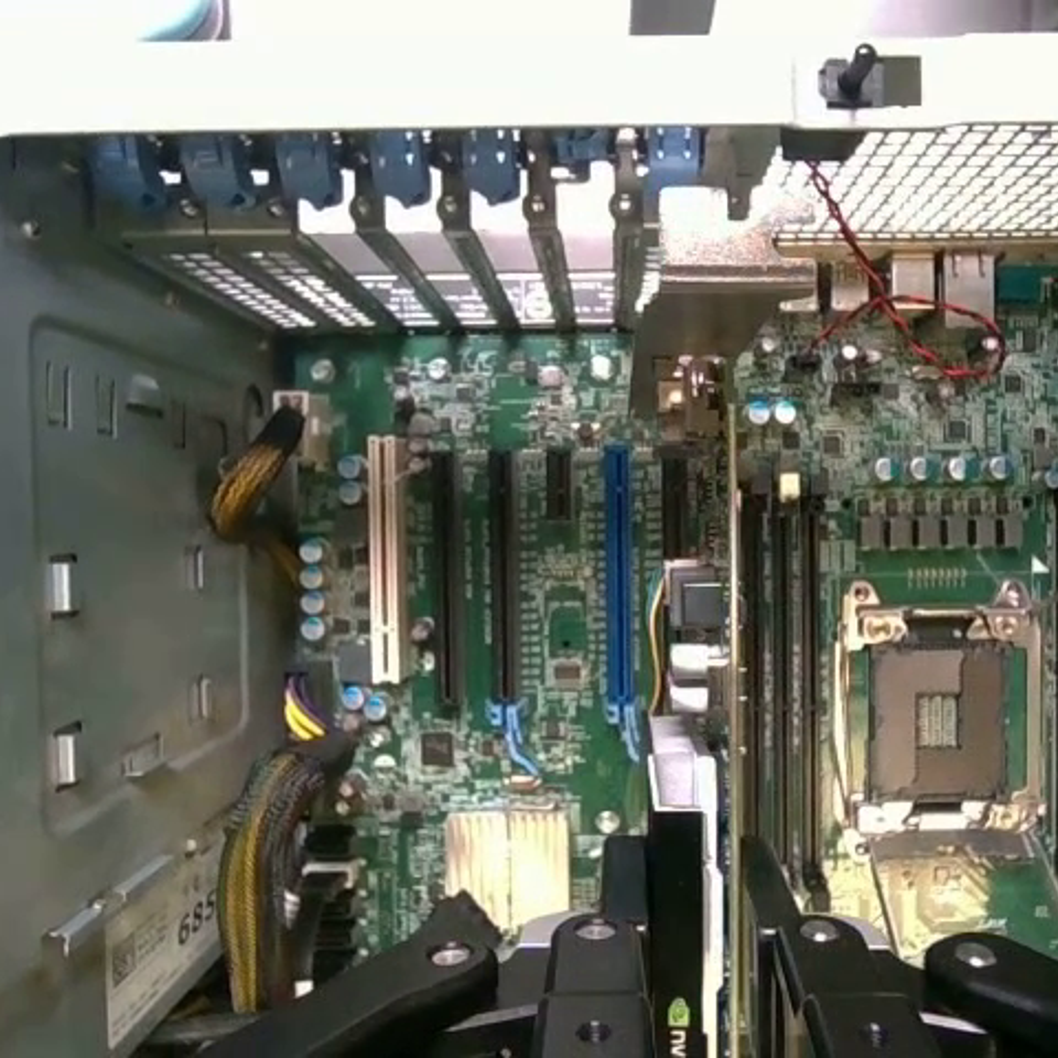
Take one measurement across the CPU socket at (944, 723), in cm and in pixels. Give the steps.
True size ≈ 8.1 cm
Opposite edges: (941, 604), (948, 829)
Size in the image = √((948 - 941)² + (829 - 604)²) = 225 px
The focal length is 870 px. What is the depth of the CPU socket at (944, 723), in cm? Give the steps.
Distance from the camera = focal length × true size / size in the image = 870 × 8.1 / 225 = 31.3 cm
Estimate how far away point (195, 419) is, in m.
0.26
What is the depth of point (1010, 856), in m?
0.31
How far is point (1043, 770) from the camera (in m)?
0.32
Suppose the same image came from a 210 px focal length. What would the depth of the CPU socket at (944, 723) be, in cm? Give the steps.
Distance from the camera = focal length × true size / size in the image = 210 × 8.1 / 225 = 7.6 cm
